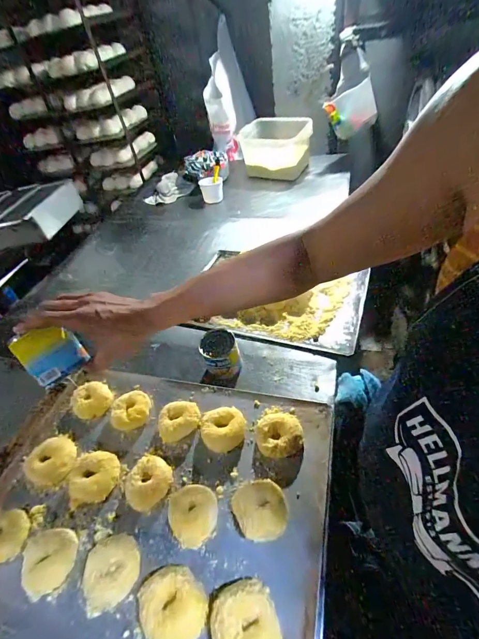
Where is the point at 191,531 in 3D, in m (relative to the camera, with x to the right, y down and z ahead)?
(-0.056, 0.250, 0.374)

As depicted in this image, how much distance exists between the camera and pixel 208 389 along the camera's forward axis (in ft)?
1.709

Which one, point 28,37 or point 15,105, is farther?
point 15,105

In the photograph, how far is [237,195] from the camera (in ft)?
4.160

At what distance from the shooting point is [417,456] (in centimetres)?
24.8

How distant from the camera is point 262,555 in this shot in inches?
13.96

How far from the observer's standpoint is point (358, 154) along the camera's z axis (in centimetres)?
133.0

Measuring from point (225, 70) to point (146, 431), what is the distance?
137.1cm

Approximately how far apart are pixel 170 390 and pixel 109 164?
1.537 metres

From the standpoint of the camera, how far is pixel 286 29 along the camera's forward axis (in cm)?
103.4

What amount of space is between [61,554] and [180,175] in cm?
140.4

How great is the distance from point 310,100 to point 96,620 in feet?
5.308

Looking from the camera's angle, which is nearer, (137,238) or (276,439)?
(276,439)

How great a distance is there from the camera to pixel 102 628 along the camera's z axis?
330 millimetres

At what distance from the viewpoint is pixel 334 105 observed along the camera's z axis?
1.128m

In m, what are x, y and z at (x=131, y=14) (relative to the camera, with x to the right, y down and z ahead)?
(-0.360, -1.018, 1.059)

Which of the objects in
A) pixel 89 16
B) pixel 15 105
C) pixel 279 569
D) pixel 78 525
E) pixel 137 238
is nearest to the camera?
pixel 279 569

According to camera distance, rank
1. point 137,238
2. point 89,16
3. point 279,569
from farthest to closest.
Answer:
point 89,16, point 137,238, point 279,569

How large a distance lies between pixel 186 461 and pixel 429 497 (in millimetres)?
315

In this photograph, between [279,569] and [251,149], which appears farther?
[251,149]

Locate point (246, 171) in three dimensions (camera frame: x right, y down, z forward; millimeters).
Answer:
(30, -642, 1379)

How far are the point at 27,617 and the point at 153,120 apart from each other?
183.1 centimetres

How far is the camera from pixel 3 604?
364mm
